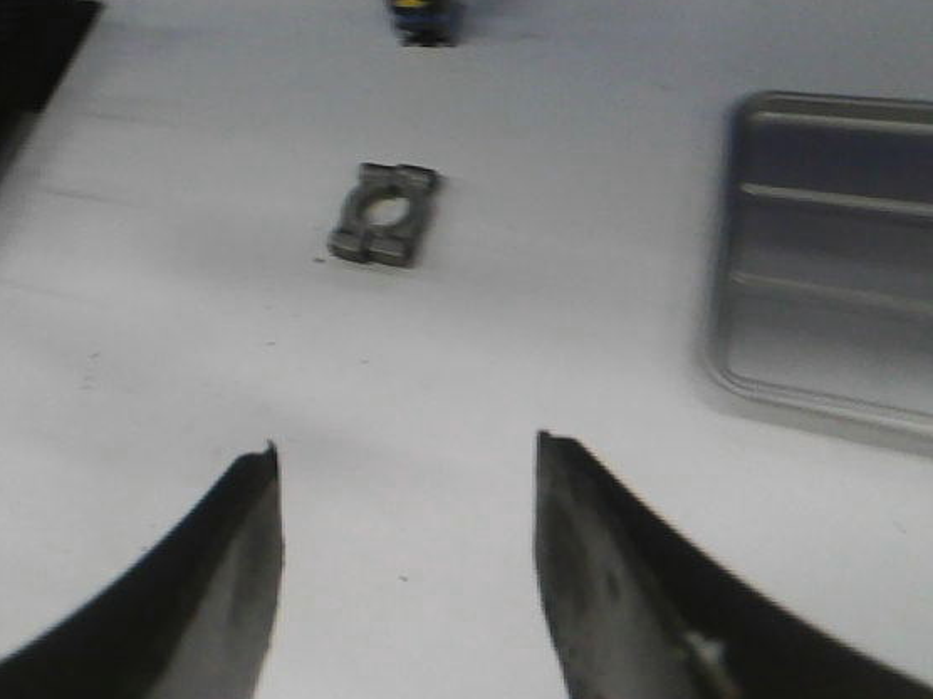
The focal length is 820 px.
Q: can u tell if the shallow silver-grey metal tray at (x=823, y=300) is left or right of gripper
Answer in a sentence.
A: With respect to the fingers, the shallow silver-grey metal tray is located on the right.
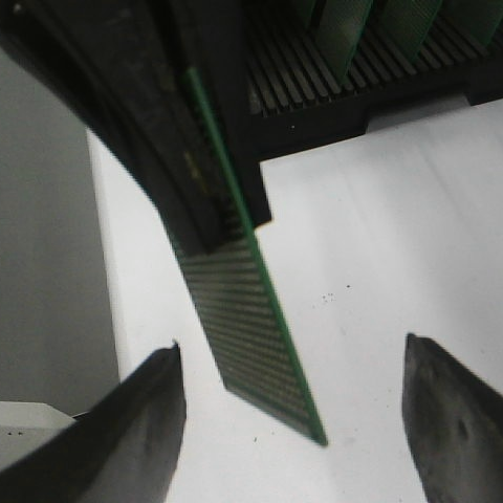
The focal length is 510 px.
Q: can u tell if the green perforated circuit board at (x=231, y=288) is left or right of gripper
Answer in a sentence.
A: With respect to the fingers, the green perforated circuit board at (x=231, y=288) is located on the left.
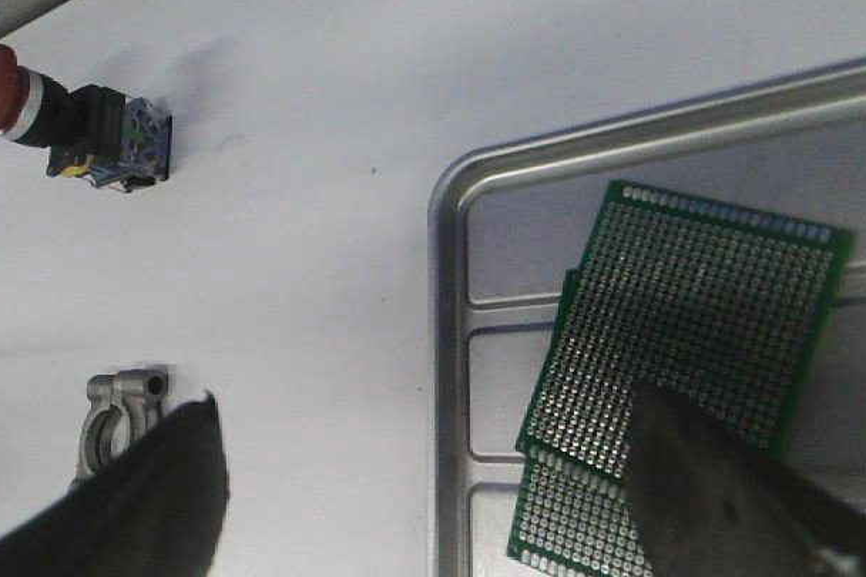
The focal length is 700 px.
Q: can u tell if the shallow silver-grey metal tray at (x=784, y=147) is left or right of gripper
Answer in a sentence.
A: With respect to the fingers, the shallow silver-grey metal tray at (x=784, y=147) is located on the right.
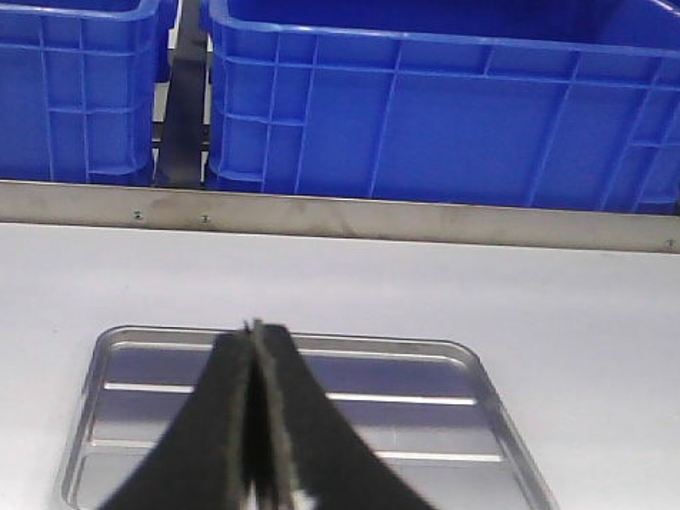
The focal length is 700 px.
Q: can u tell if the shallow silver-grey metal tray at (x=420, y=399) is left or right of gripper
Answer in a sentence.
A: With respect to the fingers, the shallow silver-grey metal tray is located on the right.
